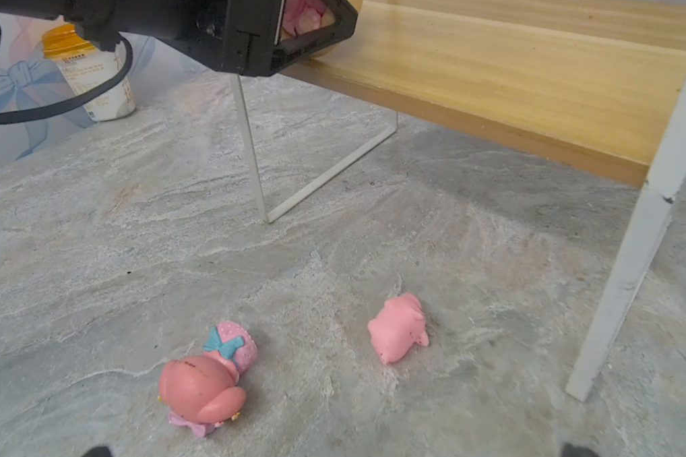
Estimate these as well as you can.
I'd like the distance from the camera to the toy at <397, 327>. 29.9 cm
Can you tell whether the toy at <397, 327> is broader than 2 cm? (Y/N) Y
